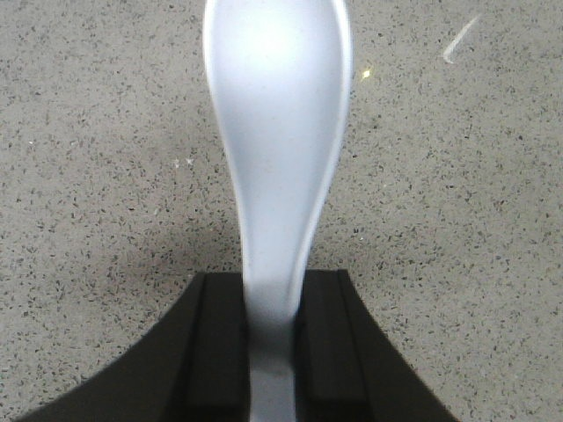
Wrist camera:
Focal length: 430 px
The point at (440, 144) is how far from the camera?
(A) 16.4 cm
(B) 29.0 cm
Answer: B
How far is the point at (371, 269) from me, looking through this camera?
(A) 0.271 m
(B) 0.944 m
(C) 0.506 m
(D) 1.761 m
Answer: A
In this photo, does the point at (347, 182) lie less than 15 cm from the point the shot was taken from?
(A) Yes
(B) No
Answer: B
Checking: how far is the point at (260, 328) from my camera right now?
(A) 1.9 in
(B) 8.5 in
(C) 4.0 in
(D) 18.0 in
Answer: C
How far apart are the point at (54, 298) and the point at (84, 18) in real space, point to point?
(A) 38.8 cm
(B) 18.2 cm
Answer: B
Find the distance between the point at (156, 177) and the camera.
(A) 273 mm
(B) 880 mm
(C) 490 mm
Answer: A
